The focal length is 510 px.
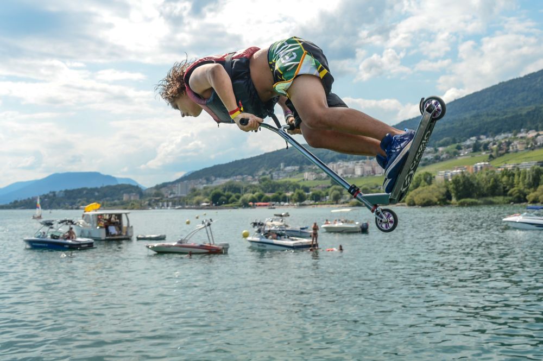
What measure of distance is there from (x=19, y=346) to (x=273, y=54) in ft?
82.8

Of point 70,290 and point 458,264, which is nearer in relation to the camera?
point 70,290

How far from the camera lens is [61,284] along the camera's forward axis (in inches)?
1711

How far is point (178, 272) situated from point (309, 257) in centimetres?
1543

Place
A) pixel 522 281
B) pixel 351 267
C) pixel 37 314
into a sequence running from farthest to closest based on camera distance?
pixel 351 267, pixel 522 281, pixel 37 314

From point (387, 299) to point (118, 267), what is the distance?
31.3 meters

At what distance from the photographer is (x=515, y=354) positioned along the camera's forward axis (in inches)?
845

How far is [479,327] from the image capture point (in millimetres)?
25797

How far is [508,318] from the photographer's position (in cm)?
2716

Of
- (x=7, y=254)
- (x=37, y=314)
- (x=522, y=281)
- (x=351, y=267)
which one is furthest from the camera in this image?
(x=7, y=254)

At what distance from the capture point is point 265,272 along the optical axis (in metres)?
46.7

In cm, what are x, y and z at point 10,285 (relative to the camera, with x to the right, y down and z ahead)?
(-2222, 893, 4359)

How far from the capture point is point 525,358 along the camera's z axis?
21.0 meters

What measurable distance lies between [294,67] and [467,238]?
3063 inches

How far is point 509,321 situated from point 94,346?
21.0m

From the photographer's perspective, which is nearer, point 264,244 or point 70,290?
point 70,290

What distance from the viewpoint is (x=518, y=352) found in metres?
21.7

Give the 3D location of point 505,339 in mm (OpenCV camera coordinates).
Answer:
(10858, 7347, 23719)

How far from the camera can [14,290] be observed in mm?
41062

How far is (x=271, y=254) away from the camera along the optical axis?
2410 inches

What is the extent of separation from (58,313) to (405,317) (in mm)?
20929

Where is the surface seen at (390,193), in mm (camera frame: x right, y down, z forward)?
(947, 104, 4086)

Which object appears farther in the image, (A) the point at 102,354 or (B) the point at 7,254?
(B) the point at 7,254
